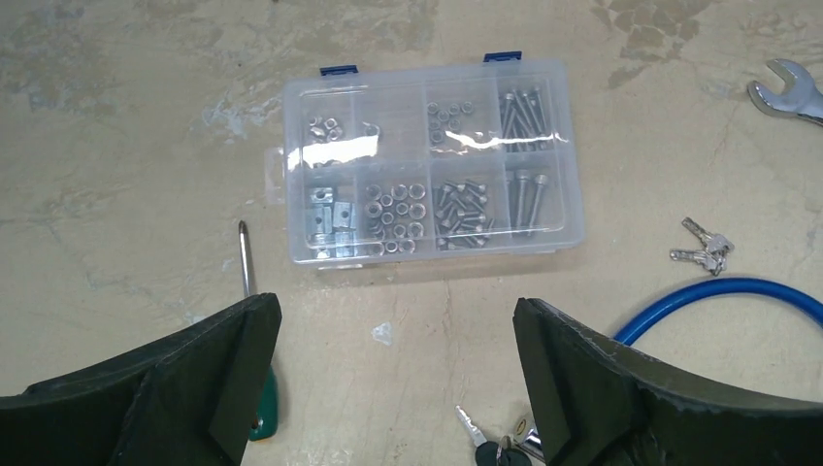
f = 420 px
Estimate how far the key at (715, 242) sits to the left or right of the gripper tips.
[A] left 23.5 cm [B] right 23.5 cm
B
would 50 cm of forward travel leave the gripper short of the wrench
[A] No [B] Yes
A
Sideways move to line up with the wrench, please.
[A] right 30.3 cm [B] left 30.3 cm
A
